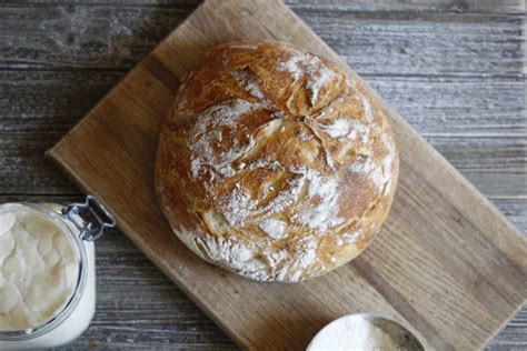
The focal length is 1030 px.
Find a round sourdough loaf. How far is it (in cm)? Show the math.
Location: (274, 162)
Edges: (182, 82), (367, 244)
Apparent span = √((367 - 182)² + (244 - 82)²) = 246 px
Physical span ≈ 21.5 cm
Depth = focal length × physical span / apparent span = 1030 × 21.5 / 246 = 90.0 cm
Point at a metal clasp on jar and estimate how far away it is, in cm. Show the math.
Location: (89, 218)
Edges: (65, 207), (112, 227)
Apparent span = √((112 - 65)² + (227 - 207)²) = 51 px
Physical span ≈ 4.8 cm
Depth = focal length × physical span / apparent span = 1030 × 4.8 / 51 = 96.9 cm
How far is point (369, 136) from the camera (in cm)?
90.7
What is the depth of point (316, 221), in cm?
89.1
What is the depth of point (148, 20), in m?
1.02
